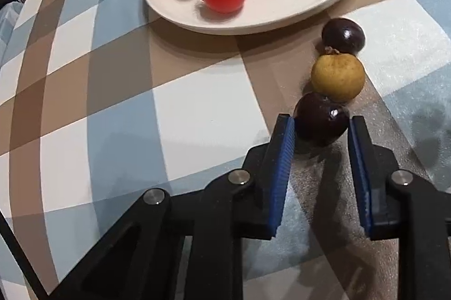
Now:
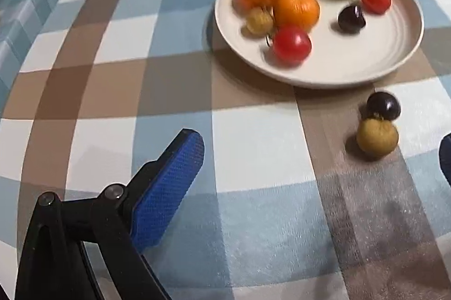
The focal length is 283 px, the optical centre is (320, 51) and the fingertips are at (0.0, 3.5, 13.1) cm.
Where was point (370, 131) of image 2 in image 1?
[322, 71]
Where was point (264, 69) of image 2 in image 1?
[199, 26]
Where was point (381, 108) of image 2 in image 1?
[338, 40]
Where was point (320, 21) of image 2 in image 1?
out of view
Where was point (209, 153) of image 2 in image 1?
[155, 136]
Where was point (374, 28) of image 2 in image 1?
out of view
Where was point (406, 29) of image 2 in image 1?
out of view
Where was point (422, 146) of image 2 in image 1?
[403, 77]
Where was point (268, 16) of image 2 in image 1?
out of view
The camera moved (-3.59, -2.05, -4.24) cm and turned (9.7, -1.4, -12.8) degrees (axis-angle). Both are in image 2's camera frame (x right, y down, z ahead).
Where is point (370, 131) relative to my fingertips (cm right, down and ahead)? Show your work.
Match in image 1: (322, 71)
Lens distortion: small
Without the rotation = (322, 71) rotated by (-9.7, 1.4, 12.8) degrees = (319, 121)
Shift in x = 319 - 370 = -51 px
Pixels from centre = 319 - 320 = -1 px
Depth = (focal length * move right - pixels from centre * move ahead) / shift = (283 * (-3.59) - (-1) * (-4.24)) / (-51) = (-1015.97 - 4.24) / (-51) = -1020.21 / (-51) = 20.0 cm
Right of the camera ≈ 3.6 cm
Down from the camera ≈ 6.0 cm
Offset = (right, down, depth) - fingertips = (3.6, 6.0, 20.0) - (0.0, 3.5, 13.1) = (3.6, 2.5, 6.9) cm
Is that point where the fingertips would close? no
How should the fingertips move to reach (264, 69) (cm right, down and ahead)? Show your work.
Match in image 1: (199, 26)
Lens distortion: too large to triangulate
Depth by eye ≈ 22.9 cm
Right of the camera = (x - centre x) * depth / focal length = (264 - 320) * 22.9 / 283 = -4.5 cm
Down from the camera = (y - centre y) * depth / focal length = (69 - 51) * 22.9 / 283 = 1.5 cm
Offset = (right, down, depth) - fingertips = (-4.5, 1.5, 22.9) - (0.0, 3.5, 13.1) = (-4.5, -2.0, 9.8) cm
Is that point where the fingertips would close? no
